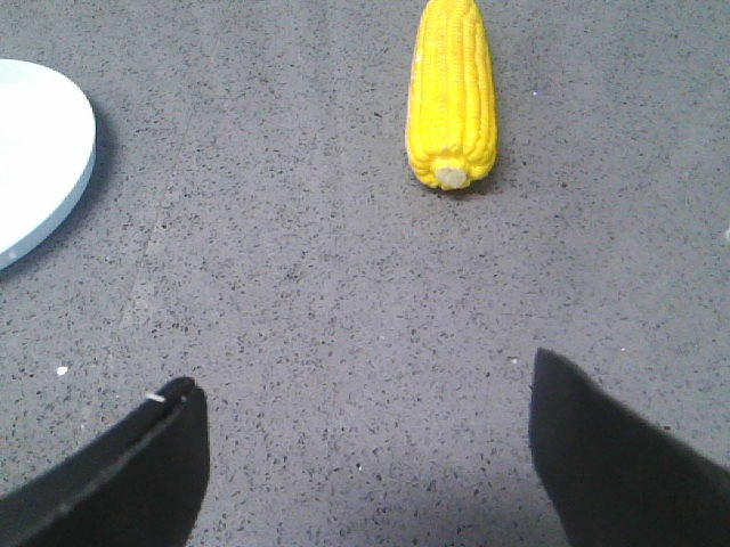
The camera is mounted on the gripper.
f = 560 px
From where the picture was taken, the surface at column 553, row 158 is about 346 millimetres away.
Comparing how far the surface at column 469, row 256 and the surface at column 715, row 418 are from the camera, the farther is the surface at column 469, row 256.
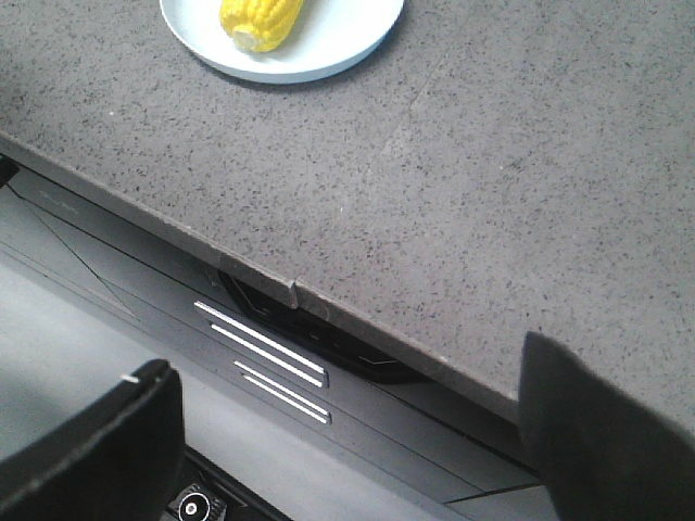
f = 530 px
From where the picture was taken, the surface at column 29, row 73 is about 385 millimetres away.
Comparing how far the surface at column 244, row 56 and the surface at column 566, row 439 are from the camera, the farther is the surface at column 244, row 56.
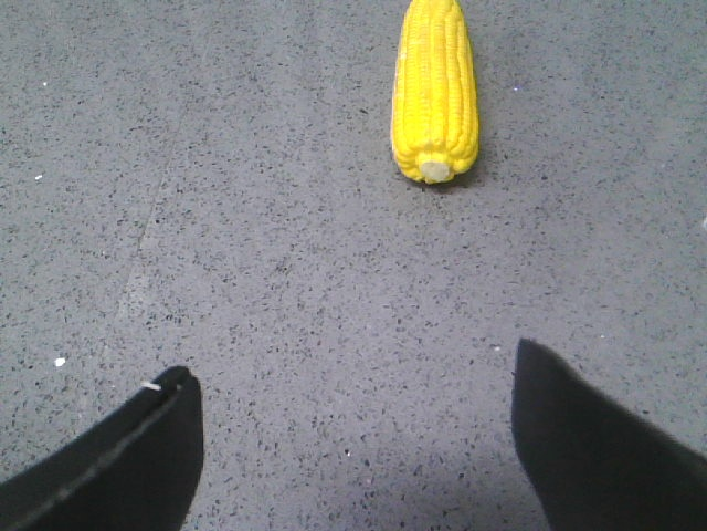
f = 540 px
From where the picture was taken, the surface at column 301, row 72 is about 396 millimetres away.
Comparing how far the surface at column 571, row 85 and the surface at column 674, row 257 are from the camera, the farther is the surface at column 571, row 85.
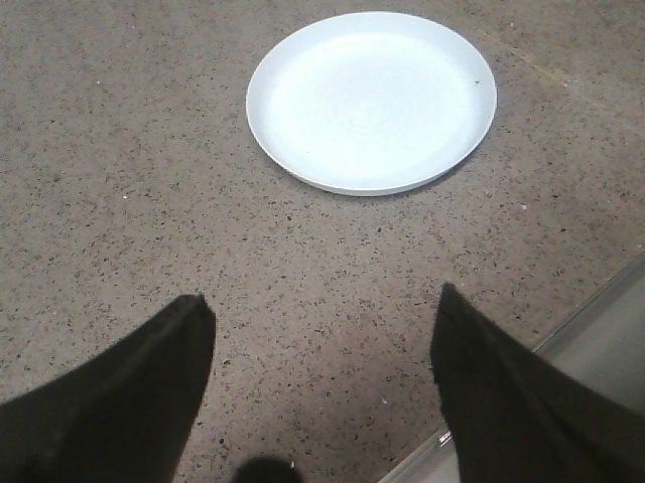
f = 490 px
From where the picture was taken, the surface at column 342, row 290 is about 305 millimetres away.
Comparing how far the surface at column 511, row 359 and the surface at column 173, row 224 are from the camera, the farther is the surface at column 173, row 224.
